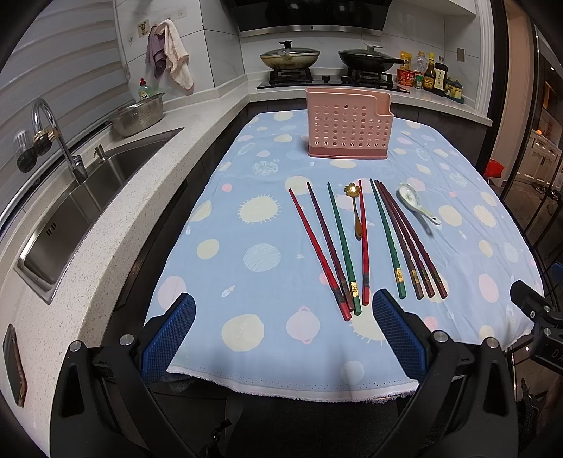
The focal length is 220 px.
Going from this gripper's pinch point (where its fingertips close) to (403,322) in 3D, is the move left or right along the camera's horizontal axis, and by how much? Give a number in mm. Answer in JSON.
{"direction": "right", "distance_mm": 52}

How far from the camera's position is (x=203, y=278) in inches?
10.25

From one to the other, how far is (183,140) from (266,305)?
17.12 inches

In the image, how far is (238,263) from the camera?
27.4 cm

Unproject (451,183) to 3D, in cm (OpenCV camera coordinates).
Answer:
(36.8, -9.8, 35.8)

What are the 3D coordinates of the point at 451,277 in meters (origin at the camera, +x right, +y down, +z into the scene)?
(0.228, 0.065, 0.220)

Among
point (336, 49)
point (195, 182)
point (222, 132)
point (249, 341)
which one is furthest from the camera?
point (336, 49)

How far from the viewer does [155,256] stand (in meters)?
0.301

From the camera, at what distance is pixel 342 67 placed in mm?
1091

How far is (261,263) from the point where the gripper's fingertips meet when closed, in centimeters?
14.2

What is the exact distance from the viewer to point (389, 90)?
30.85 inches

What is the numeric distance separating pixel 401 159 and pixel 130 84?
121.3cm

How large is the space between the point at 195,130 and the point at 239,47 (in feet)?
3.399

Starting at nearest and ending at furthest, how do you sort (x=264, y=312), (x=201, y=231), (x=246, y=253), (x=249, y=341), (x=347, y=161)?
1. (x=249, y=341)
2. (x=264, y=312)
3. (x=246, y=253)
4. (x=201, y=231)
5. (x=347, y=161)

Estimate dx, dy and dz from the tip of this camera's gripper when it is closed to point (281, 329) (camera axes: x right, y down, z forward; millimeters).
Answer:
(0, 70, 78)

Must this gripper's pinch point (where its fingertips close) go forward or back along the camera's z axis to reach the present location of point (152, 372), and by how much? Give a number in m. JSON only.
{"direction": "back", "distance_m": 0.073}

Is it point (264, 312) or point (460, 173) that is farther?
point (460, 173)

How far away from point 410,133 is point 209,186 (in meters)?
0.597

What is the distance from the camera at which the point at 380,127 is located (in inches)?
15.01

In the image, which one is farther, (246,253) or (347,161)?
(347,161)

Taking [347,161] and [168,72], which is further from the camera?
[168,72]

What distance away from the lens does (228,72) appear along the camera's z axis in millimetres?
895

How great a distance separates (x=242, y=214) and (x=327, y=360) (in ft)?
0.799

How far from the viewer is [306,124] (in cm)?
57.7

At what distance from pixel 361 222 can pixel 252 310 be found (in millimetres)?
197

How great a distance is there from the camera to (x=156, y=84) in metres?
0.725

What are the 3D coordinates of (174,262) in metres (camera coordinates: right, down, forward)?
(-0.153, 0.048, 0.280)
